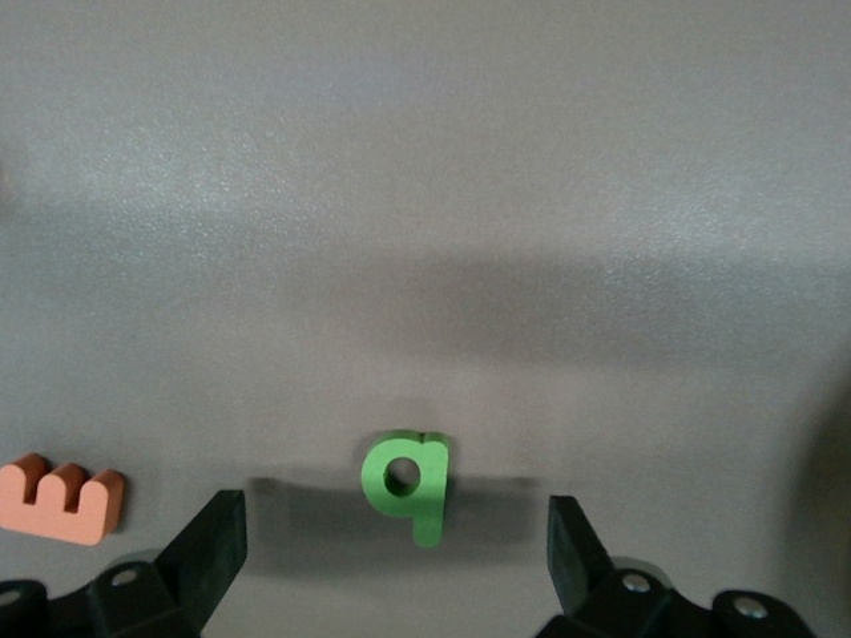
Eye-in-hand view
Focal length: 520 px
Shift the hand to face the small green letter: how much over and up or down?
Right: 0.8 cm, then up: 1.3 cm

